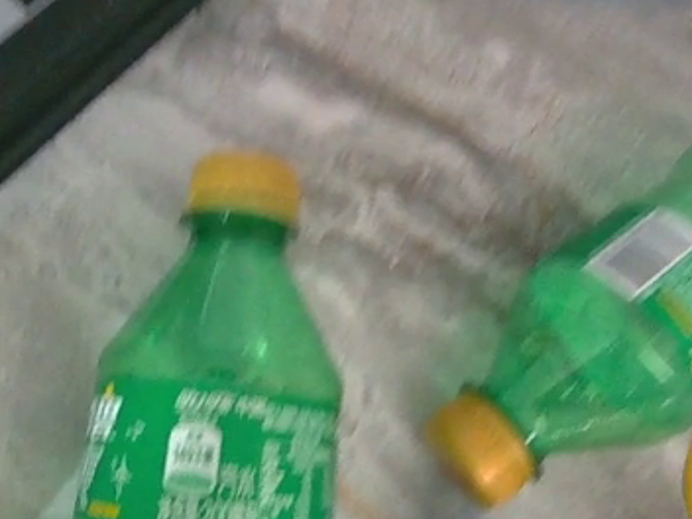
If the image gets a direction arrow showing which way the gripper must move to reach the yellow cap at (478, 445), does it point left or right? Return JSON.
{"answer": "right"}
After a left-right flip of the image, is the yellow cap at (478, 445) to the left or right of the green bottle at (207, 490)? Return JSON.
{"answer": "left"}
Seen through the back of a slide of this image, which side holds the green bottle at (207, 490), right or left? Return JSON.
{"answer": "right"}
